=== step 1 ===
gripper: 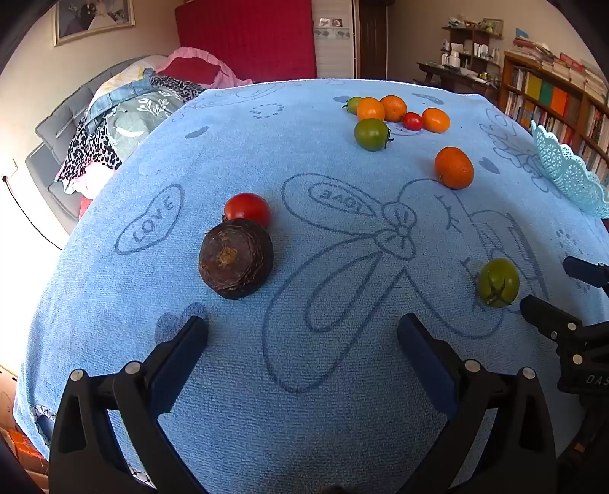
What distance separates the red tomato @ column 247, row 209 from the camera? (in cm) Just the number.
13.2
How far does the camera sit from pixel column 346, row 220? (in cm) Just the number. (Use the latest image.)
15.4
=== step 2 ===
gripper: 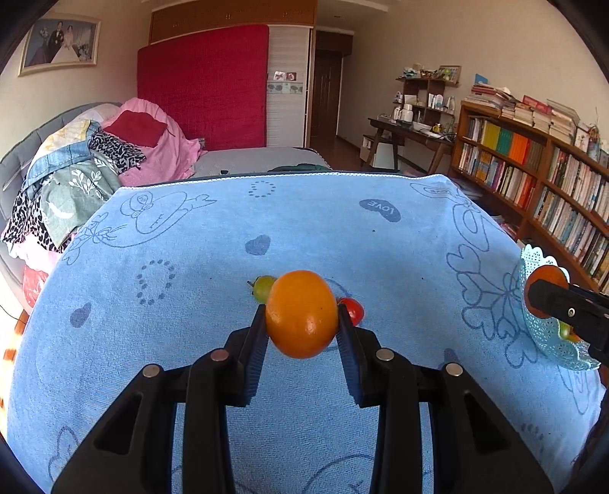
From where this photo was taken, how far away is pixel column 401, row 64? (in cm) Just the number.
211.5
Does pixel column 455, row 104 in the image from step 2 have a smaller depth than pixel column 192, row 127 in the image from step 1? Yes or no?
no
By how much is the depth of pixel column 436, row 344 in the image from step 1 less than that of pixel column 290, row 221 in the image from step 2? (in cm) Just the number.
24.7
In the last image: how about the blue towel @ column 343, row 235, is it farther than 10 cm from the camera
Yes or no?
yes
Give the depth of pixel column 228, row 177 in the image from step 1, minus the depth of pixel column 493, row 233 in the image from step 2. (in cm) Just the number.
-15.2
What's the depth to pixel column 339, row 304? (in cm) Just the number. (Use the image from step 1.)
11.7
